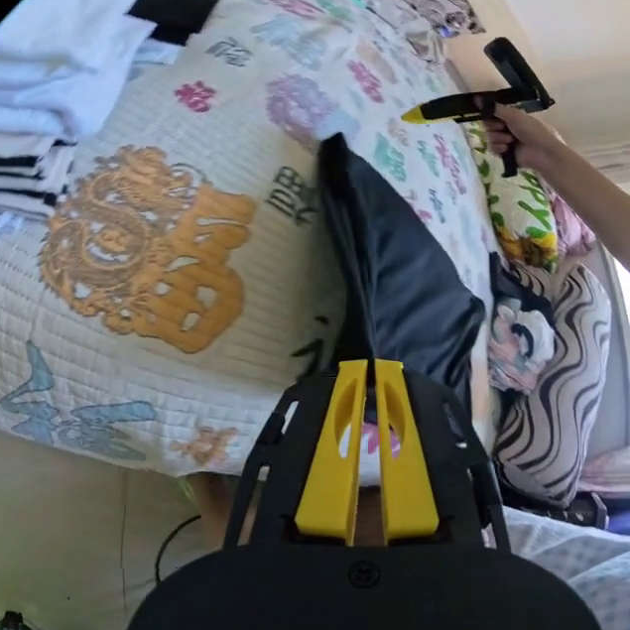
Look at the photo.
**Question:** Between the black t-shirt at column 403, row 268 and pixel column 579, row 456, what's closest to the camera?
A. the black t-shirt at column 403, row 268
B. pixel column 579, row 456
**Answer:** A

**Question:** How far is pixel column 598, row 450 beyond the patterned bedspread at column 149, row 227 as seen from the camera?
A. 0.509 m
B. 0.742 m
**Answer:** A

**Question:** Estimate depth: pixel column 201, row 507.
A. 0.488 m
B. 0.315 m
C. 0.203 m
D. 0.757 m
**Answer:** A

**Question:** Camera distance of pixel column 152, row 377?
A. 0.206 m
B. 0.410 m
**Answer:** A

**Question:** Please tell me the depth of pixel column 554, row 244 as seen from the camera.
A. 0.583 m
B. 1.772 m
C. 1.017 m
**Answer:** C

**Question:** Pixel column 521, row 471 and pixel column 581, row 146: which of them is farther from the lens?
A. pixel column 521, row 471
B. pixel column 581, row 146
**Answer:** B

